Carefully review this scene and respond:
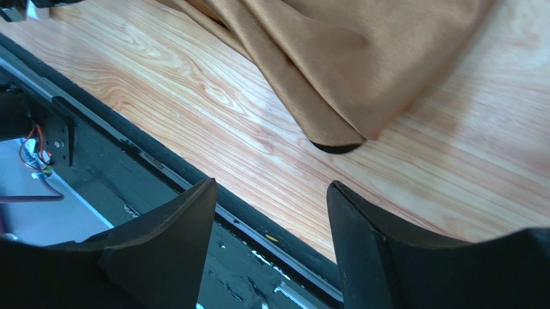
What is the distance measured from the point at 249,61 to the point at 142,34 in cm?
11.5

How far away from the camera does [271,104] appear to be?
0.197 metres

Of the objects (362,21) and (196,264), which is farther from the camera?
(362,21)

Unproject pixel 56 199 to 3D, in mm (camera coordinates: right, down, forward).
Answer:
(-264, 57, 338)

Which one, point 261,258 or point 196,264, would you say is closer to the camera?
point 196,264

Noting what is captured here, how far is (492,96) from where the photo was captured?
0.438 ft

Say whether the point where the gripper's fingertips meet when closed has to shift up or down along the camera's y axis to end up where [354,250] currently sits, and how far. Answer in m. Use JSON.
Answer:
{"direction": "down", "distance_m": 0.018}

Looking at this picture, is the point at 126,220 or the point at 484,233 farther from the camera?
the point at 126,220

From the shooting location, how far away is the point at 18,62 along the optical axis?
0.379 metres

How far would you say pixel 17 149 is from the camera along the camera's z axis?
0.459m

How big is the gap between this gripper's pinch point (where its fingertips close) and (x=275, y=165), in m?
0.061

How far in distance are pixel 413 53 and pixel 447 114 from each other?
3.7cm

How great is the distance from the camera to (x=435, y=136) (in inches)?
5.94

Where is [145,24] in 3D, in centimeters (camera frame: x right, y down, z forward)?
(-10.8, -11.1, 23.6)

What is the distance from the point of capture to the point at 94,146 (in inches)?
13.04

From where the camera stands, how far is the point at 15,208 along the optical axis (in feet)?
1.851

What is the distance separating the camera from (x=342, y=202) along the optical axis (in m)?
0.115

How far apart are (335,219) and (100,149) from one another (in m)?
0.310

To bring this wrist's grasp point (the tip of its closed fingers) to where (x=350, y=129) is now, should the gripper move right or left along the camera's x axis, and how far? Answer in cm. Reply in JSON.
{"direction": "right", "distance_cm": 4.5}

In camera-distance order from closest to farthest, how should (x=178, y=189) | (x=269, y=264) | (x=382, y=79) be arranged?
(x=382, y=79), (x=269, y=264), (x=178, y=189)

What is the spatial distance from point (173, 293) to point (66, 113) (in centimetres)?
35.1

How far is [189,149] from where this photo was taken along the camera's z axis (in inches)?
9.99

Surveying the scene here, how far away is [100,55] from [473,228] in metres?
0.346

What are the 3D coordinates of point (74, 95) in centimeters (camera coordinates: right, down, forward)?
(-23.9, -7.0, 33.3)

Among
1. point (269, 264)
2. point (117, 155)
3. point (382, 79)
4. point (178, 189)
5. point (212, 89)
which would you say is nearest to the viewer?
point (382, 79)

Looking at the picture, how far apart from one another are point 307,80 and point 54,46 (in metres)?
0.327

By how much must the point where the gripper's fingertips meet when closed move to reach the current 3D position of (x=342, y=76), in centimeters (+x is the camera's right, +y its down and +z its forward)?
(3.9, -5.9, 0.1)
